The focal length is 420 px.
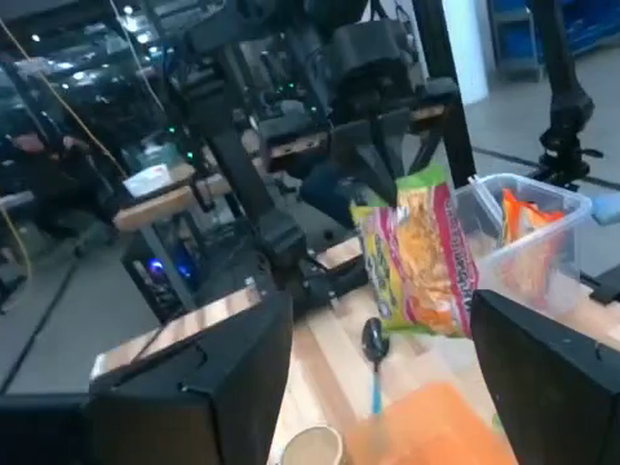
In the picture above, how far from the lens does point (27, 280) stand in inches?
174.79

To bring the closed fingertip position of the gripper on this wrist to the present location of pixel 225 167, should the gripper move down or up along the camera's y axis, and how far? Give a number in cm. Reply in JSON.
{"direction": "up", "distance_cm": 11.8}

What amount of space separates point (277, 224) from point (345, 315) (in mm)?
191

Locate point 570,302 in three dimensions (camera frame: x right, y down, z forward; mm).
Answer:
(345, 93, 520)

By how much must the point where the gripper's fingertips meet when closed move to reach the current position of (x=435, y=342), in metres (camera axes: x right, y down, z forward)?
(0.155, 0.134, 0.459)

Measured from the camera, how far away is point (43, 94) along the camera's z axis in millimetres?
3950

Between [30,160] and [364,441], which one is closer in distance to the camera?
[364,441]

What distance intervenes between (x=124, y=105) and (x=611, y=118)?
4294mm

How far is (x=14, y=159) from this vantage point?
156.08 inches

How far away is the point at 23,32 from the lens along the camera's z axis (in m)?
3.816

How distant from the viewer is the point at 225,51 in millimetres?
559

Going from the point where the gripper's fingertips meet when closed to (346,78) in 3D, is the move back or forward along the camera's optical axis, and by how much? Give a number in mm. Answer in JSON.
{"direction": "forward", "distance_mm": 229}

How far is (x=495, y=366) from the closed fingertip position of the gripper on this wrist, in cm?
3.0

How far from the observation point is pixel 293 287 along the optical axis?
72.9 cm

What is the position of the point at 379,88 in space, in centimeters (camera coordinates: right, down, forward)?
(5.9, -12.2, 35.3)

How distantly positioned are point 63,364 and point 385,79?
2927 millimetres

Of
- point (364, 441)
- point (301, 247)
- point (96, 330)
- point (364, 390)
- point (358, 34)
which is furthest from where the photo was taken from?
point (96, 330)

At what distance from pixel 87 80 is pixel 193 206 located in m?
2.840

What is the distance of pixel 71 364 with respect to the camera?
2.622m

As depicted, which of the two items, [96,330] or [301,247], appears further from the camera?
[96,330]

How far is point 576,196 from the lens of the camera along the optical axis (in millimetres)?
480

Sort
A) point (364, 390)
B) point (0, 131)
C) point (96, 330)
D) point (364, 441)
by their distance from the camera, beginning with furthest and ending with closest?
1. point (0, 131)
2. point (96, 330)
3. point (364, 390)
4. point (364, 441)

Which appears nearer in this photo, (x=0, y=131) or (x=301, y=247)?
(x=301, y=247)

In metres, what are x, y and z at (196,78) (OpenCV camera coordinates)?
(-0.158, -0.218, 0.608)

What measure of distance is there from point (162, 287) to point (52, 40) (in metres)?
2.769

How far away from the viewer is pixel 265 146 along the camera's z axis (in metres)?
0.342

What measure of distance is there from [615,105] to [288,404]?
13.278 ft
